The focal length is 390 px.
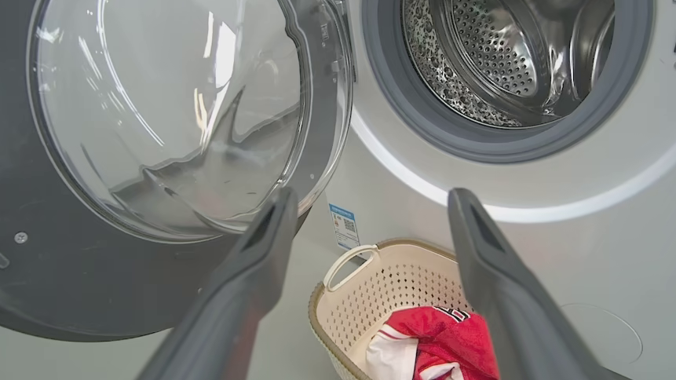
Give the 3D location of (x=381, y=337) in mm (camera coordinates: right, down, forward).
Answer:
(65, 223, 571)

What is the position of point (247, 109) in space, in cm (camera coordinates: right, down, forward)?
(-9.0, -8.0, 38.5)

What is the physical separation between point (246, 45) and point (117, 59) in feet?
0.381

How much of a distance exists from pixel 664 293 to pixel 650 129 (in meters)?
0.200

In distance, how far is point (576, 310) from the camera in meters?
0.510

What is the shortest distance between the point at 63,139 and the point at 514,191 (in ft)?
1.608

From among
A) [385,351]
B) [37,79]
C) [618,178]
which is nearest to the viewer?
[37,79]

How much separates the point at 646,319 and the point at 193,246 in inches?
21.34

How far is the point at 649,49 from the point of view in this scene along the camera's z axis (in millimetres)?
340

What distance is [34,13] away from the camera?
255 mm

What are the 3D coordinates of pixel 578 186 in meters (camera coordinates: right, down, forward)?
(0.287, -0.004, 0.444)

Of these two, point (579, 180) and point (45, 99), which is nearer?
point (45, 99)

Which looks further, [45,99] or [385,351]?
[385,351]

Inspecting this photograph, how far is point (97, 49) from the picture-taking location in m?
0.287

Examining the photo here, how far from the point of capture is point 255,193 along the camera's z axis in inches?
15.99

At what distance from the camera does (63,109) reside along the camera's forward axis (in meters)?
0.278

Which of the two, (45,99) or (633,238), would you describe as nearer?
(45,99)

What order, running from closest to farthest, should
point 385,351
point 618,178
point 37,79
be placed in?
point 37,79, point 618,178, point 385,351

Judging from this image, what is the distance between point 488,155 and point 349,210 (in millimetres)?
318

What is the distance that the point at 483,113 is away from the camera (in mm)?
532

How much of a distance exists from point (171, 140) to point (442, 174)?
1.245ft

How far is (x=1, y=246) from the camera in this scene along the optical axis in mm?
258

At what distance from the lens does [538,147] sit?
0.457 metres
